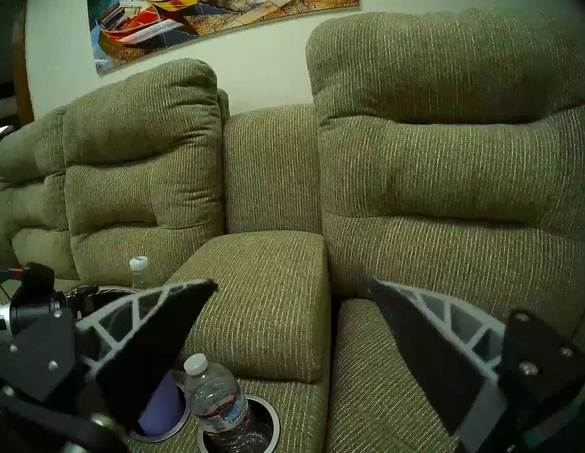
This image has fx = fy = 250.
### 280 mm: is the spot at pixel [345, 33] farther than that from the camera? (Y/N)
Y

### Tell me the distance between the camera and the spot at pixel [346, 380]. Use mm. A rough figure will do.
Around 391 mm

### Please verify whether the lens is less than 2200 mm from the spot at pixel [130, 51]. (Y/N)
Y

